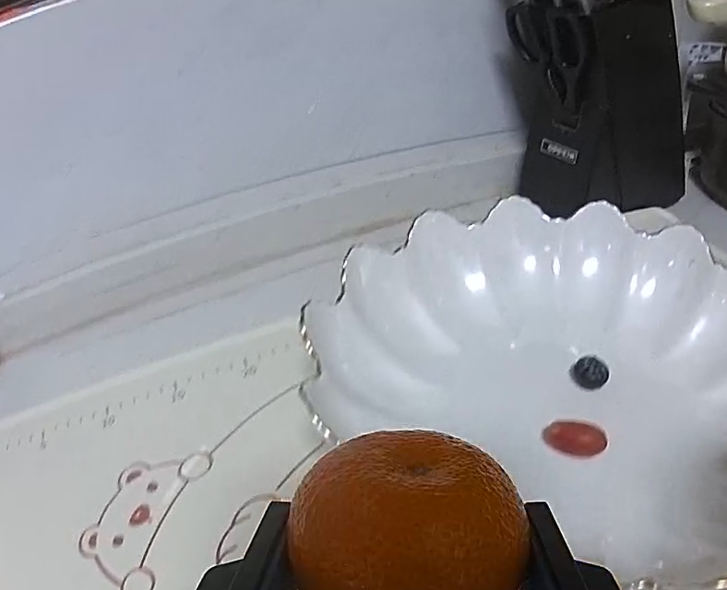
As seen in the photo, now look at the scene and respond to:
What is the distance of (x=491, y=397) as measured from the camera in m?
0.31

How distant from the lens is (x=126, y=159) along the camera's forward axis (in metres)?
0.40

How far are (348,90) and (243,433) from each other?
29.0cm

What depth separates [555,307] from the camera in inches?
14.24

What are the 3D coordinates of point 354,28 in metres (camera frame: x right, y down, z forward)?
(-0.010, -0.218, 0.427)

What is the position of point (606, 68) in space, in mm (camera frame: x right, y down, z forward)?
(185, -184, 393)

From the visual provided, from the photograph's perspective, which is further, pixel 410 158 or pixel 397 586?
pixel 410 158

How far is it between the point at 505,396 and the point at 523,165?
28.0 centimetres

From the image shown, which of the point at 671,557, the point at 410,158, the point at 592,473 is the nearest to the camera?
the point at 671,557

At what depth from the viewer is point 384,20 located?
43.2 cm

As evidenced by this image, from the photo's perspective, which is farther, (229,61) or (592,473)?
(229,61)

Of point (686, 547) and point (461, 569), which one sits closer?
point (461, 569)

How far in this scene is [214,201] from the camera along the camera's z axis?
0.45 metres

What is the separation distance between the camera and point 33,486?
28.8 cm

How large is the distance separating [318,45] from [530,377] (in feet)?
0.98

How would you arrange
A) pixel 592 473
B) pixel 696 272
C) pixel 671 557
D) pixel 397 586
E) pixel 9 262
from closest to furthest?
1. pixel 397 586
2. pixel 671 557
3. pixel 592 473
4. pixel 696 272
5. pixel 9 262

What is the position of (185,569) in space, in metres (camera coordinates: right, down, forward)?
(-0.088, 0.129, 0.241)

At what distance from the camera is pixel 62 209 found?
392 millimetres

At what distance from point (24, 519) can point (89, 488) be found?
47 millimetres

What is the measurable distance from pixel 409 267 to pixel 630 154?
0.838 feet

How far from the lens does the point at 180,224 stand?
1.445 ft

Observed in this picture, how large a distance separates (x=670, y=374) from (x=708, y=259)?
83 mm

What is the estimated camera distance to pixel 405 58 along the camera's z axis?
45.7 cm
